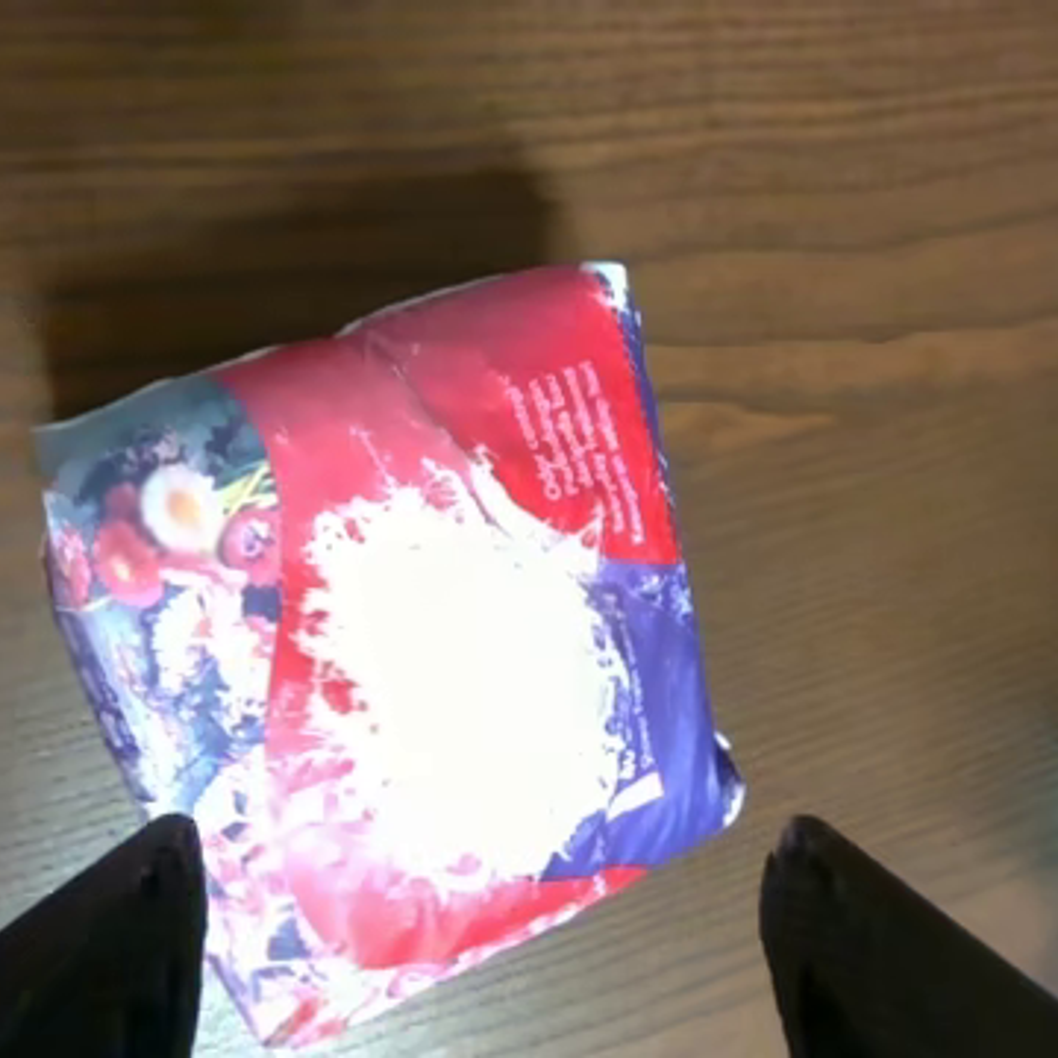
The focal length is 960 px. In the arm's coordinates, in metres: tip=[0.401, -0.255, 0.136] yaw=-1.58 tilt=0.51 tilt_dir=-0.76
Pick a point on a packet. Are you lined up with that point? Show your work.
Packet: pixel (392, 621)
Going straight down, the gripper lands at: (313, 681)
Error right in the picture ≈ 0.015 m
Error up in the picture ≈ 0.010 m
Picture right, in the arm's axes = (cos(yaw), sin(yaw)) = (cos(-1.58), sin(-1.58)) = (-0.009, -1.000)
Picture up, in the arm's axes = (-sin(yaw), cos(yaw)) = (1.000, -0.009)
Move = error right × picture right + error up × picture up = 0.015 × (-0.009, -1.000) + 0.010 × (1.000, -0.009) = (0.010, -0.015) m
Goal = tip + move = (0.401, -0.255) + (0.010, -0.015) = (0.411, -0.270) m
Length of the move = √(0.010² + (-0.015)²) = 0.018 m
Lined up (within 0.02 m)? 0.018 < 0.02, so yes
